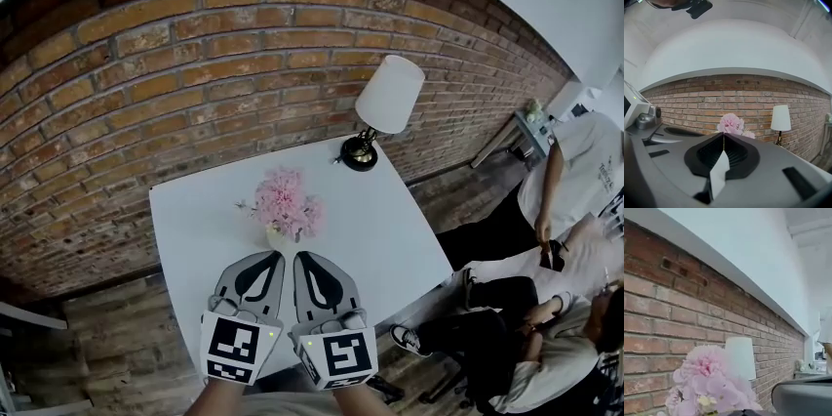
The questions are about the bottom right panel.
**The surface at [638, 235] is how far from the camera? A rough figure will do.**
That's 0.4 m.

**I wonder if the surface at [748, 262] is further away from the camera than the surface at [792, 348].**
No

**Tell me the depth offset from the surface at [728, 237] to the surface at [774, 328]. A rough figure will do.**
It's 0.7 m deeper.

